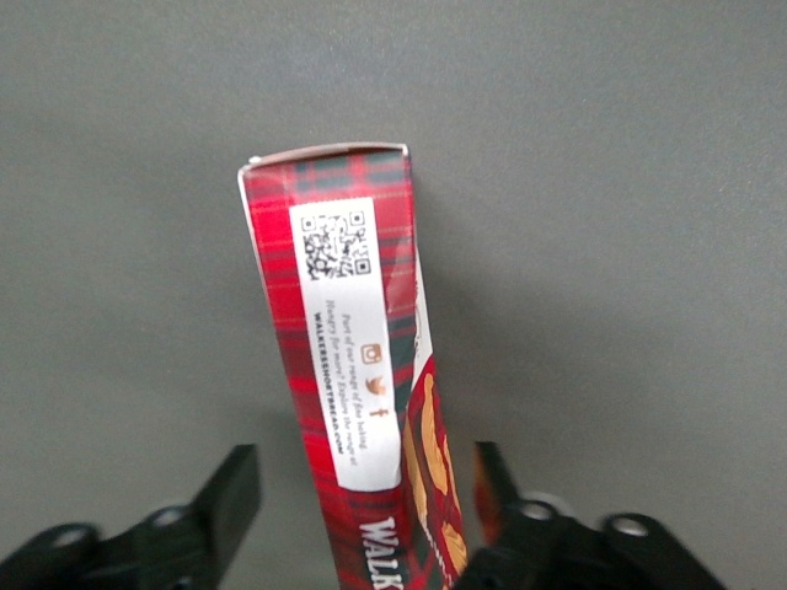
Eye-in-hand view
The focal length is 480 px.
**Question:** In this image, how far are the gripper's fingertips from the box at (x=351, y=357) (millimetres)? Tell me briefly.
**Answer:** Right now, the box at (x=351, y=357) is 63 millimetres from the gripper tips.

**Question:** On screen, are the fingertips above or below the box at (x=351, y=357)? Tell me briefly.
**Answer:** In the photo, the fingertips are below the box at (x=351, y=357).

